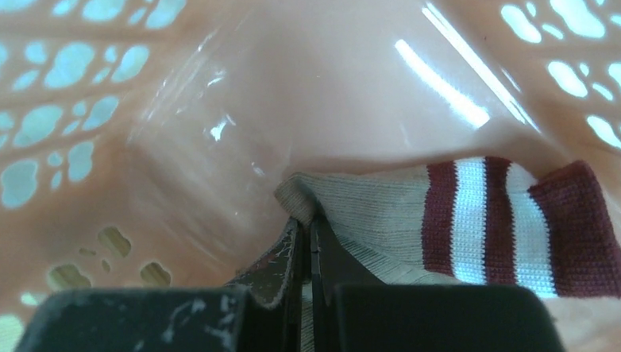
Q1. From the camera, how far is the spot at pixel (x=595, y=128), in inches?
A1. The depth at the spot at pixel (x=595, y=128) is 4.4 in.

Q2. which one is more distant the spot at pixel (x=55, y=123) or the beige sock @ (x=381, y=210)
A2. Of the spot at pixel (x=55, y=123) and the beige sock @ (x=381, y=210), the one sitting further away is the beige sock @ (x=381, y=210).

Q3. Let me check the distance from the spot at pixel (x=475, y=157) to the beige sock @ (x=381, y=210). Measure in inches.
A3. The distance from the spot at pixel (x=475, y=157) to the beige sock @ (x=381, y=210) is 1.7 in.

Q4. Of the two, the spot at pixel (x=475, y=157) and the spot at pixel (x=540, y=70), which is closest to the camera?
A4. When the spot at pixel (x=475, y=157) and the spot at pixel (x=540, y=70) are compared by distance to the camera, the closer is the spot at pixel (x=540, y=70).

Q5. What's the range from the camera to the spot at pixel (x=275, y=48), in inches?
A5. The spot at pixel (x=275, y=48) has a depth from the camera of 4.8 in.

